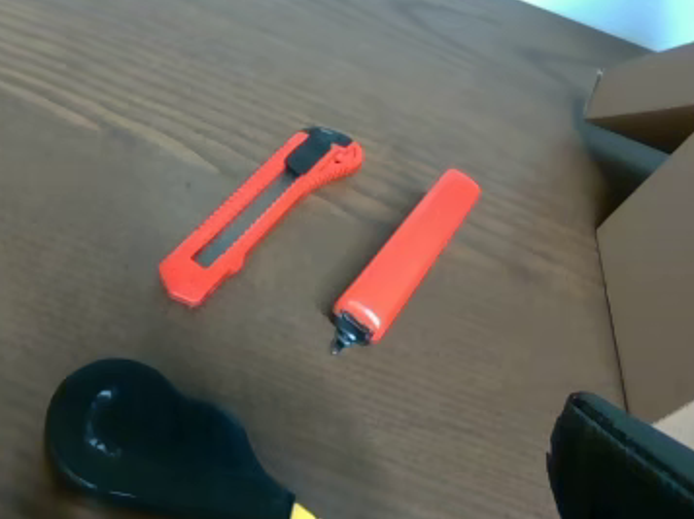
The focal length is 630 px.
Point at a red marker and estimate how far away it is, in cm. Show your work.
Location: (362, 315)
Opposite edges: (381, 249), (420, 280)
Size in the image = √((420 − 381)² + (280 − 249)²) = 50 px
Actual size ≈ 2.1 cm
Depth = focal length × actual size ÷ size in the image = 630 × 2.1 ÷ 50 = 26.5 cm
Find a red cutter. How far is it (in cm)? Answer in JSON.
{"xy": [319, 158], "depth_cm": 32.5}
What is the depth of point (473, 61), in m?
0.473
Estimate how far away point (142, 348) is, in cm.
24.4
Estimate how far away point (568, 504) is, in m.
0.090
